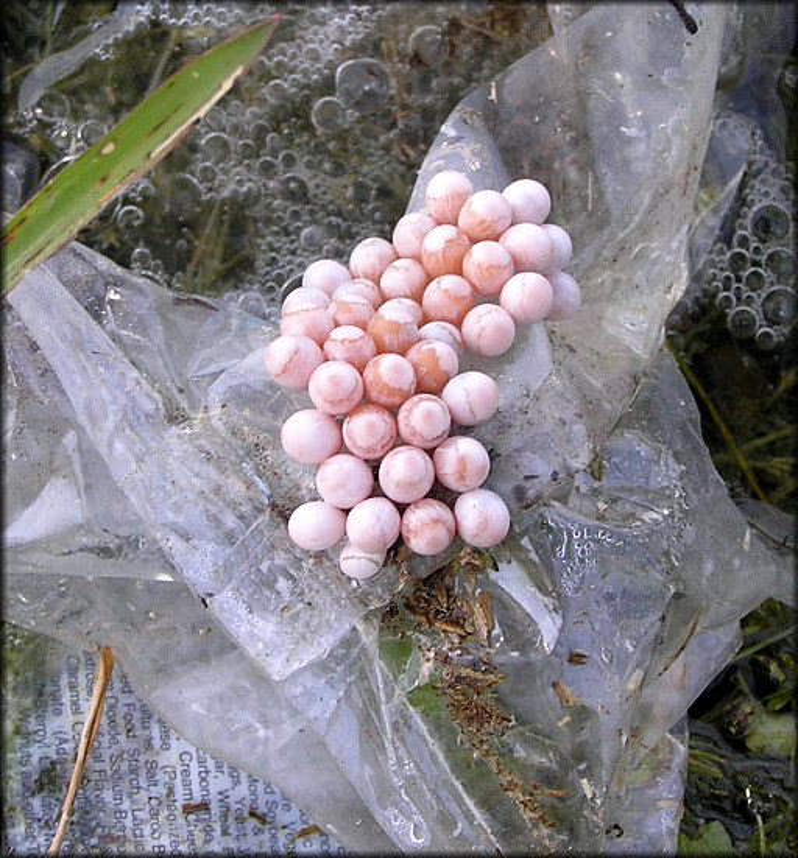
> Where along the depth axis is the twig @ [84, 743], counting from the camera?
about 4.8 in
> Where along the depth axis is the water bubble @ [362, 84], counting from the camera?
about 5.4 in
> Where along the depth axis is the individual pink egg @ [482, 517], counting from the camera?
about 4.0 in
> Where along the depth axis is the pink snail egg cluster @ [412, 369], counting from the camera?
about 4.0 in
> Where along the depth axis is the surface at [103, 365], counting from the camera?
about 4.5 in
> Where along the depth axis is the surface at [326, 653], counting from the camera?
about 4.3 in
